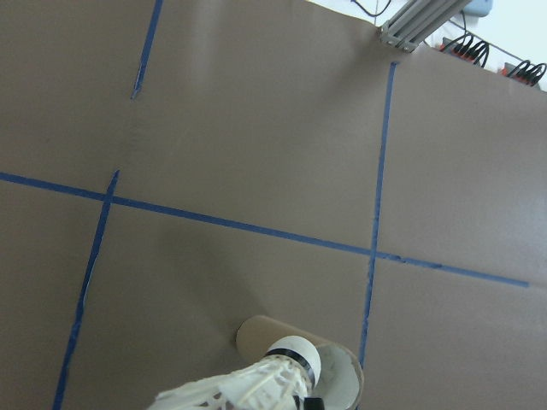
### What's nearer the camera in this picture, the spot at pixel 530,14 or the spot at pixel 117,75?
The spot at pixel 117,75.

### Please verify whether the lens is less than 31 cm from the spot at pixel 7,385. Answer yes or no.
No.

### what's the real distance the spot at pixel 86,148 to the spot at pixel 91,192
6.1 cm.

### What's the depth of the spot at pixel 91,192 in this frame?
53.2 cm.

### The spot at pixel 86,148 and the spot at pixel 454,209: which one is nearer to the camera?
The spot at pixel 86,148.

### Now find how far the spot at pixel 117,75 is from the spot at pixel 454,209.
57.2 cm.

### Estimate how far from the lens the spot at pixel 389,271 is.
63.5 cm.

